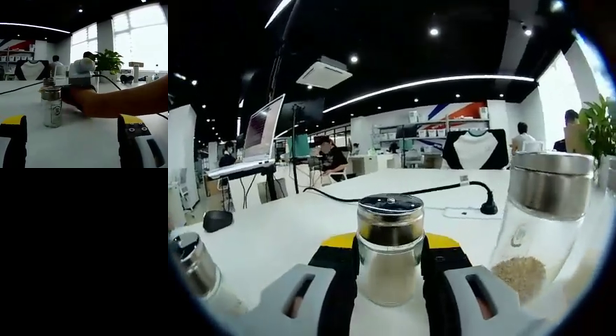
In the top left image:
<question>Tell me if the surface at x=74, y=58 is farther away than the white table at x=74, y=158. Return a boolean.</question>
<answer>true</answer>
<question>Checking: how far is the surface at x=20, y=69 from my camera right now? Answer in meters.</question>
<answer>1.021 m</answer>
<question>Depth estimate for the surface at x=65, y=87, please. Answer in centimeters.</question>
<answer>26.1 cm</answer>
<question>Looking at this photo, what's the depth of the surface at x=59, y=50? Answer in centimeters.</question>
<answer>500.1 cm</answer>
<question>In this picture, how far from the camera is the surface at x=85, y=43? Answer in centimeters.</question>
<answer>357.5 cm</answer>
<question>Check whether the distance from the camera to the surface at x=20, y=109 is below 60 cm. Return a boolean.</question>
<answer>true</answer>
